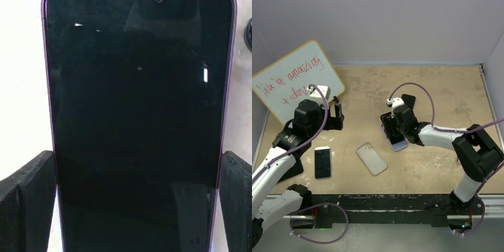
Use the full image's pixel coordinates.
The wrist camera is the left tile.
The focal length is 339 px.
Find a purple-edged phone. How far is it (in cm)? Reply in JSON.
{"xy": [141, 103], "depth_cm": 12.9}
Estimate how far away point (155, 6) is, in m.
0.118
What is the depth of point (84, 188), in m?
0.143
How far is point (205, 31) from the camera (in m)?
0.120
